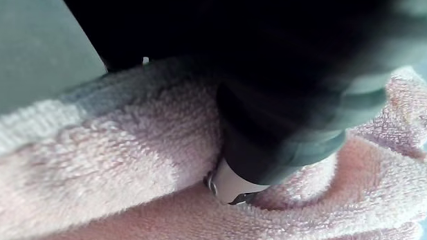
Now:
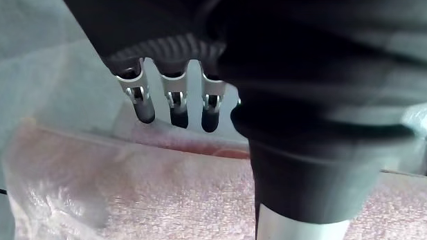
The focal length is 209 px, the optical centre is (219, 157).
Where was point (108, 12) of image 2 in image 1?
on the gripper
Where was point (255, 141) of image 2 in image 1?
on the gripper
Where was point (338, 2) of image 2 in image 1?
on the gripper
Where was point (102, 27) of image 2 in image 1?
on the gripper
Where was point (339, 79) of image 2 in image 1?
on the gripper
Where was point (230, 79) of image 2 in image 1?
on the gripper
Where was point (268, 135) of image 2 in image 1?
on the gripper
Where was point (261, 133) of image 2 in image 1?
on the gripper
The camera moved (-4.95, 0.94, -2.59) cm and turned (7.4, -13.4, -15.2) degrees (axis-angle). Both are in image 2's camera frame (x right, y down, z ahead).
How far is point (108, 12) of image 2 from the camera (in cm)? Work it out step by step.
In image 1: it moves with the camera, so can't triangulate
Estimated depth ≈ 7.0 cm
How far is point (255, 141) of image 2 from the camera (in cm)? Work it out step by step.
In image 1: it moves with the camera, so can't triangulate
Estimated depth ≈ 7.0 cm
